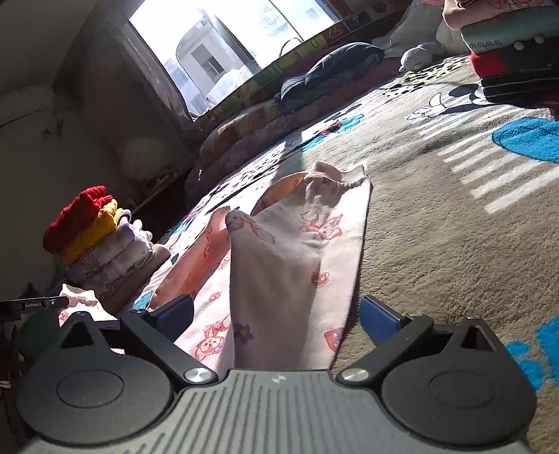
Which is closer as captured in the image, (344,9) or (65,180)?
(344,9)

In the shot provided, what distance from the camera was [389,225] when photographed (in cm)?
19.1

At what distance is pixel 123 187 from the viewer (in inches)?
79.04

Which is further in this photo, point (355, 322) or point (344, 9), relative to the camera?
point (344, 9)

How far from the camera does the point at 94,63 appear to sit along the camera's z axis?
155.6cm

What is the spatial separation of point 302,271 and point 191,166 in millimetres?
1963

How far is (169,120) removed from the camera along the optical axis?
166.7 centimetres

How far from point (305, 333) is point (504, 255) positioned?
0.124 meters

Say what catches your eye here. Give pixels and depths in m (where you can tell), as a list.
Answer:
- plush brown cartoon-mouse blanket (441, 222): 0.154 m
- window (223, 47)

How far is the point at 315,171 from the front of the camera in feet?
1.000

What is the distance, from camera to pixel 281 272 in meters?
0.175

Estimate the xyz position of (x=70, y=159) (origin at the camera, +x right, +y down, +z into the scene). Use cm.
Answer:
(-175.8, -58.6, 169.2)

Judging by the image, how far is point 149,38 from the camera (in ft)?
5.000

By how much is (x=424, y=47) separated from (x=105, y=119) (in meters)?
2.348

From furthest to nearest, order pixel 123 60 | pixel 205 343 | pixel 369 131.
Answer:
1. pixel 123 60
2. pixel 369 131
3. pixel 205 343

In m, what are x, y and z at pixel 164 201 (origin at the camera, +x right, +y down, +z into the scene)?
(-0.810, -0.184, 1.754)

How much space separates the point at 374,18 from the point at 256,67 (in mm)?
863

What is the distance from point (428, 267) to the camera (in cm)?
13.4
